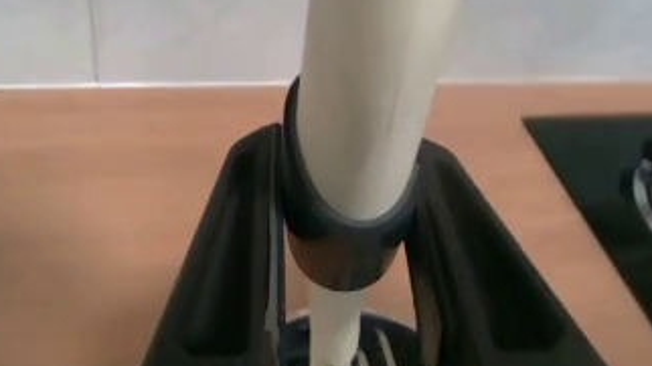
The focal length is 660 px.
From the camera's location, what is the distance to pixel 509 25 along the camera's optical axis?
837 mm

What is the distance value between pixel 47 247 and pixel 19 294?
0.05m

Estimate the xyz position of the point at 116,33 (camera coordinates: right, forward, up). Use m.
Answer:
(-0.231, 0.711, 0.166)

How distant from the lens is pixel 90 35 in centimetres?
70.6

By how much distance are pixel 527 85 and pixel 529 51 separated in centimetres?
4.7

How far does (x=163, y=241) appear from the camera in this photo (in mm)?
581

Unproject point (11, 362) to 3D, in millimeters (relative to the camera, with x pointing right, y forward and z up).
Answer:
(-236, 476, -135)

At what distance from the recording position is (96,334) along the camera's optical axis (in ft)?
1.66

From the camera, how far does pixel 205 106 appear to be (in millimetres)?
717

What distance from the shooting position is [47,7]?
670 mm

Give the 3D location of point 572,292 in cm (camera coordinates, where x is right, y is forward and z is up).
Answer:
(24.3, 65.0, -10.7)

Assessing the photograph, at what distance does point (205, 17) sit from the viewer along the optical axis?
0.72 meters

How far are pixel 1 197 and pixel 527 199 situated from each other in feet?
1.76

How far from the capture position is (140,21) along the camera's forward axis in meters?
0.71

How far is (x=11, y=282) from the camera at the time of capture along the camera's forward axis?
52.1 centimetres

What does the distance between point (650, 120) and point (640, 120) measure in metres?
0.02
